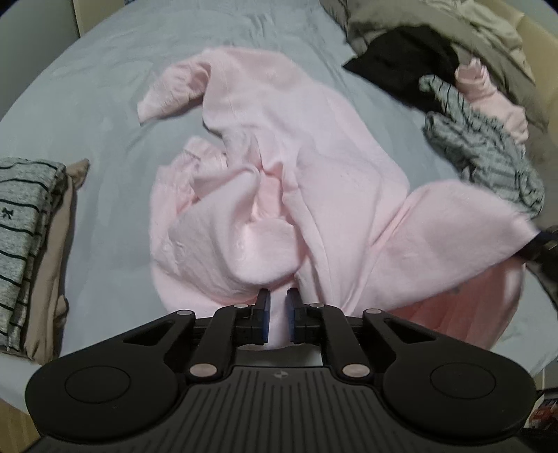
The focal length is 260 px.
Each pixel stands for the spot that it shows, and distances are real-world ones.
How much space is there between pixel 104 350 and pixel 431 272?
0.177 metres

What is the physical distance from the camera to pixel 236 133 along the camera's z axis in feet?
0.812

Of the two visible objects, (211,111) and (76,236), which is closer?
(76,236)

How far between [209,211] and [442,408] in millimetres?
169

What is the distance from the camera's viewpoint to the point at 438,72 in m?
0.447

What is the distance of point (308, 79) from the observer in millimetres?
365

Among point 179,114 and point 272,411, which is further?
point 179,114

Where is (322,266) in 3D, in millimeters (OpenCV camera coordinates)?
(23, 18, 142)

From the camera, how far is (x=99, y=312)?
0.205 metres

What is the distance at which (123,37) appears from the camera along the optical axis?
470 mm

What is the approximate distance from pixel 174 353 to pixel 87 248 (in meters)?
0.242

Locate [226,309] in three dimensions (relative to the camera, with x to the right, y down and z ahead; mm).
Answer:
(-22, 31, 100)

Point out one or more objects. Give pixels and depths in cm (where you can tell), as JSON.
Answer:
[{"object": "taupe cloth", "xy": [383, 17]}, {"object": "crumpled pale pink fleece garment", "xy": [279, 167]}, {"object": "grey-blue bed sheet", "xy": [115, 87], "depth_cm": 35.1}, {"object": "folded tan cloth", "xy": [56, 258]}, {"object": "rumpled grey striped garment", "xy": [488, 153], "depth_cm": 35.7}, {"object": "black cloth", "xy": [404, 59], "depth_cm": 43.7}]

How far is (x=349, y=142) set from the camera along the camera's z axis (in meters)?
0.326

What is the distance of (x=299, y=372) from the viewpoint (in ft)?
0.197

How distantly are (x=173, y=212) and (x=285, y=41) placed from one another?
20.70 inches

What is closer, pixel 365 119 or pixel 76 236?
pixel 76 236

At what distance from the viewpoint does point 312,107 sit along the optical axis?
1.150 ft
